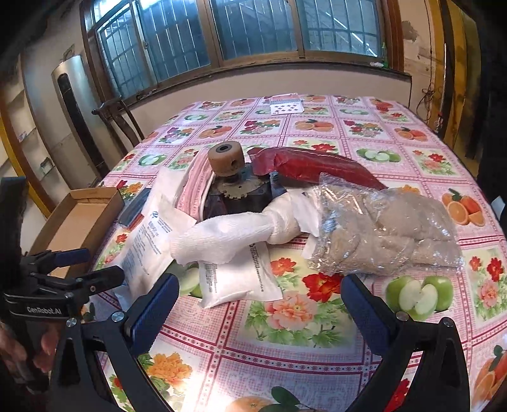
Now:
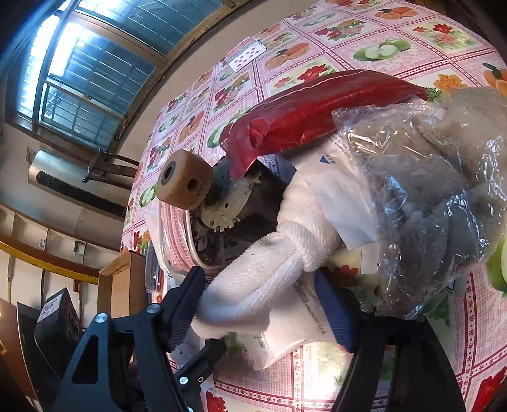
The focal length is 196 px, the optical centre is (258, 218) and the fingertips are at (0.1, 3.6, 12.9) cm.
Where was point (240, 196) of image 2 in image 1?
[251, 185]
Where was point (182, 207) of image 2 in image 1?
[218, 170]
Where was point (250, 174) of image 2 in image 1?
[262, 179]
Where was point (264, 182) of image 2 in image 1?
[266, 187]
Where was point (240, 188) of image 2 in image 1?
[253, 182]
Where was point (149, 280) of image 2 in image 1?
[125, 217]
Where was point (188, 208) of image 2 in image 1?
[219, 174]
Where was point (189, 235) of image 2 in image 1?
[205, 191]
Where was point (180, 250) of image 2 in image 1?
[192, 198]
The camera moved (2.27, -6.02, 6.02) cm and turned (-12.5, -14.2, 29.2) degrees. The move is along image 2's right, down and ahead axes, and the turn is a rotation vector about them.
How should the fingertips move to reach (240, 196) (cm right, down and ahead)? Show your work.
In image 1: (251, 185)
Lens distortion: small
Without the rotation = (251, 185) rotated by (12.5, 14.2, -29.2) degrees = (271, 135)
Shift in y = 135 - 196 = -61 px
Pixels from centre = 135 - 218 = -83 px
Depth = (focal length · move down - pixels from centre · move ahead) / shift = (196 · (-6.02) - (-83) · 6.02) / (-61) = (-1179.92 - (-499.66)) / (-61) = -680.26 / (-61) = 11.2 cm
Right of the camera = (x - centre x) · depth / focal length = (240 - 258) · 11.2 / 196 = -1.0 cm
Down from the camera = (y - centre y) · depth / focal length = (196 - 218) · 11.2 / 196 = -1.3 cm
Offset = (right, down, depth) - fingertips = (-1.0, -1.3, 11.2) - (0.1, 3.6, 12.9) = (-1.1, -4.9, -1.7) cm
Between the fingers? no
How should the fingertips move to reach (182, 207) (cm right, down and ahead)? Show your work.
In image 1: (218, 170)
Lens distortion: small
Without the rotation = (218, 170) rotated by (12.5, 14.2, -29.2) degrees = (234, 141)
Shift in y = 141 - 207 = -66 px
Pixels from centre = 141 - 218 = -77 px
Depth = (focal length · move down - pixels from centre · move ahead) / shift = (196 · (-6.02) - (-77) · 6.02) / (-66) = (-1179.92 - (-463.54)) / (-66) = -716.38 / (-66) = 10.9 cm
Right of the camera ≈ -4.5 cm
Down from the camera ≈ -0.6 cm
Offset = (right, down, depth) - fingertips = (-4.5, -0.6, 10.9) - (0.1, 3.6, 12.9) = (-4.6, -4.2, -2.0) cm
Between the fingers? no
